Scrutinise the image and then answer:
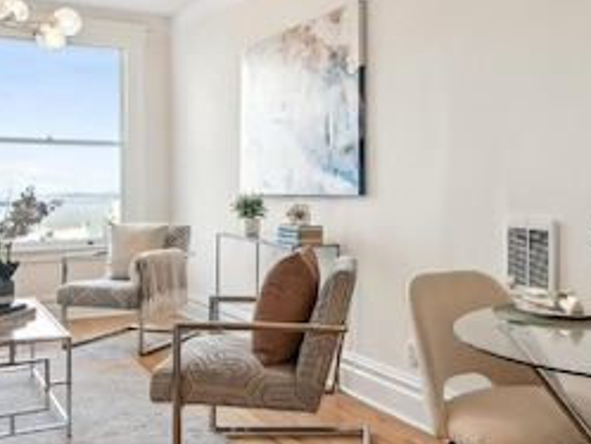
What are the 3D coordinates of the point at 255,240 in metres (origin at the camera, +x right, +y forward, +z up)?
(-0.24, 4.85, -0.12)

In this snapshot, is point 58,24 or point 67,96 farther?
point 67,96

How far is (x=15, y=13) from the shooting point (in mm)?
4023

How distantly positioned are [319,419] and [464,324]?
1868mm

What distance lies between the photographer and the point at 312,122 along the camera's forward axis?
4.42 meters

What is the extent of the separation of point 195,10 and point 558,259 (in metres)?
4.45

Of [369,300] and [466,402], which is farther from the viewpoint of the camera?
[369,300]

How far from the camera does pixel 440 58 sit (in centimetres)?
339

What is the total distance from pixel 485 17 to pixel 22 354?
3594 mm

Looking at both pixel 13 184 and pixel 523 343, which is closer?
pixel 523 343

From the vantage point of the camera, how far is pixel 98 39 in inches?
264

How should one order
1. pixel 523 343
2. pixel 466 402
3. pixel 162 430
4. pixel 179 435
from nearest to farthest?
pixel 523 343 → pixel 466 402 → pixel 179 435 → pixel 162 430

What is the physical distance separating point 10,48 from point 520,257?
5089 millimetres

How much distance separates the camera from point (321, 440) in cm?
341

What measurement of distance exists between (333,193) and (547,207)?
1.62m

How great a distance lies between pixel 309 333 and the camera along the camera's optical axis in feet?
9.42

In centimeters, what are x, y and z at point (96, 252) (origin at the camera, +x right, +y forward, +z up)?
(-169, 668, -26)

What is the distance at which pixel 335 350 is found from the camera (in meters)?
2.91

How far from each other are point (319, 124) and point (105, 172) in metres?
3.12

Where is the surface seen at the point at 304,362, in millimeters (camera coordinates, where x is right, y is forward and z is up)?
(48, 2867, -533)

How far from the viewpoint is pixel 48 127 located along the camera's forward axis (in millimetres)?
6661

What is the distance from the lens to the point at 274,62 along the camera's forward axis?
4859 mm

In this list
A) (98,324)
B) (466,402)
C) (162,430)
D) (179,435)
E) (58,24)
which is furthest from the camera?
(98,324)
